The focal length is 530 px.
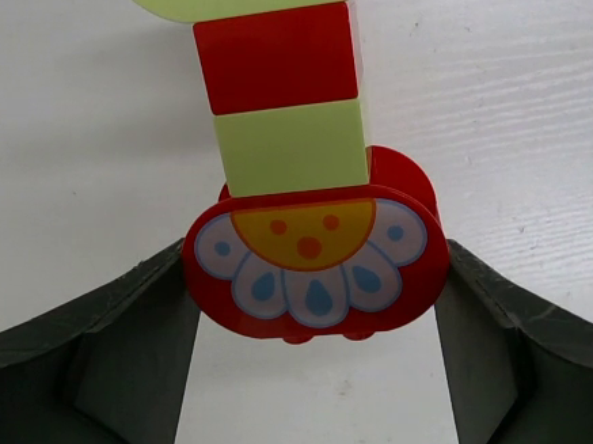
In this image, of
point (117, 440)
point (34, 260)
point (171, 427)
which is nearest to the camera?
point (117, 440)

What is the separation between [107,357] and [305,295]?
5.0cm

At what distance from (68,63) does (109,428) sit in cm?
17.7

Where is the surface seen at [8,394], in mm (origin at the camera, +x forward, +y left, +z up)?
(66, 34, -20)

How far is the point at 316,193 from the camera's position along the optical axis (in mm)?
117

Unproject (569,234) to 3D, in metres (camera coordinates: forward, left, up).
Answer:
(0.230, -0.123, -0.006)

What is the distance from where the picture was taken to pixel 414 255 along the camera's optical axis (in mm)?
120

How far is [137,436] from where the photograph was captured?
105 mm

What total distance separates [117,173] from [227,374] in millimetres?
110

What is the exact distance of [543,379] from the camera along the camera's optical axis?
0.223 feet

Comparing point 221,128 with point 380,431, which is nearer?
point 221,128

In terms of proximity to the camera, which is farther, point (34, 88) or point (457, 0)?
point (34, 88)

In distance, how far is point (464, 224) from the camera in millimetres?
233

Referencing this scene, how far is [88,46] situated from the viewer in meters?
0.22

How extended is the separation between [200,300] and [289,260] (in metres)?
0.03

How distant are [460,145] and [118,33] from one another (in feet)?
0.49

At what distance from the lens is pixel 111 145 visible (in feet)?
0.77

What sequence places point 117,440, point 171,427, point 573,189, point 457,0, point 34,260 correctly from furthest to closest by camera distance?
point 34,260
point 573,189
point 457,0
point 171,427
point 117,440

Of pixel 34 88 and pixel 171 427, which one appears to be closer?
pixel 171 427

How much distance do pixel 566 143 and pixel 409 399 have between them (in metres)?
0.14

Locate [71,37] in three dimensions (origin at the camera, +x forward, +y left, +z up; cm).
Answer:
(22.0, 9.2, 7.6)

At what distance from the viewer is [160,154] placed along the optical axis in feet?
0.76

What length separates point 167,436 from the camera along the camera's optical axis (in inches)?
4.82
